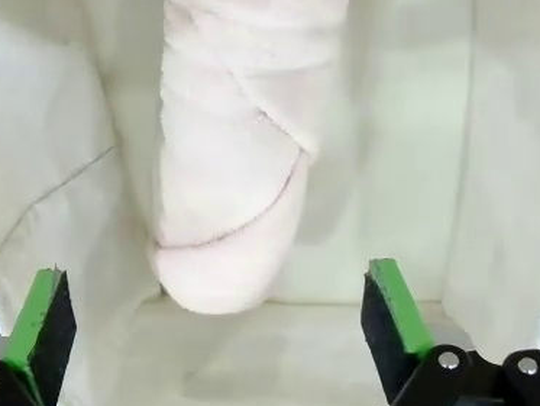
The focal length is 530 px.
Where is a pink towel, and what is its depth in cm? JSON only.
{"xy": [245, 94], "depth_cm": 20.0}
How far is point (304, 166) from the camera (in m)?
0.232
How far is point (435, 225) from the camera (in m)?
0.287
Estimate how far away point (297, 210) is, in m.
0.245
